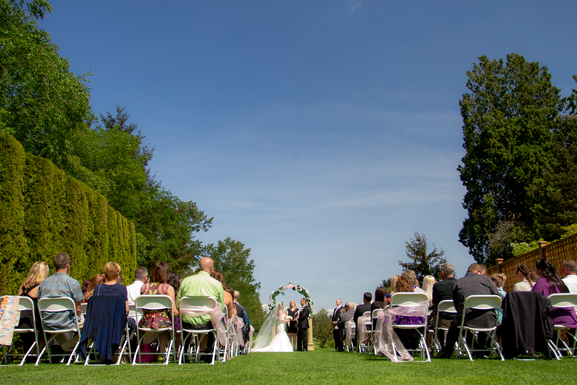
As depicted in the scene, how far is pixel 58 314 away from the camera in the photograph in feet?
18.4

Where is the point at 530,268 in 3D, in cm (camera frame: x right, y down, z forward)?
(678, 212, 1119)

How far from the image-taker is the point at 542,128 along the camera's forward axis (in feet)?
96.3

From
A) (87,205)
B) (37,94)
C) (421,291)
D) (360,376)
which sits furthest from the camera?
(37,94)

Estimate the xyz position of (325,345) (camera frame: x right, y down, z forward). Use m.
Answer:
(2.33, 9.57, 25.08)

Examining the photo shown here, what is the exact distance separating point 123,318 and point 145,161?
126 ft

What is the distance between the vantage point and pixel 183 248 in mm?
38500

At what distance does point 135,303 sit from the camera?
18.3 ft

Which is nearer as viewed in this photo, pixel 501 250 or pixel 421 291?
pixel 421 291

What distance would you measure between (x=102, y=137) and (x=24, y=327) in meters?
24.6

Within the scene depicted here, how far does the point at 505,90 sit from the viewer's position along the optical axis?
105 ft

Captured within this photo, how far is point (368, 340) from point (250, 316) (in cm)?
4152

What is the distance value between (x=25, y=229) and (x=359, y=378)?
8723 millimetres

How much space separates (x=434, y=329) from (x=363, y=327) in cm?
217

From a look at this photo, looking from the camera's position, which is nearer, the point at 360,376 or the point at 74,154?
the point at 360,376

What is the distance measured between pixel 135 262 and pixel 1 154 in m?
10.5

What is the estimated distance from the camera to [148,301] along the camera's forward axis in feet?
17.8

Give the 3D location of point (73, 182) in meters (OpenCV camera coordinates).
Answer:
(-6.35, -0.31, 11.81)

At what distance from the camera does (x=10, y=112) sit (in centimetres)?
1518

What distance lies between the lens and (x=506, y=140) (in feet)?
96.5

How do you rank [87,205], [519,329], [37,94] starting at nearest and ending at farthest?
[519,329]
[87,205]
[37,94]

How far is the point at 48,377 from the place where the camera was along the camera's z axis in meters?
3.78
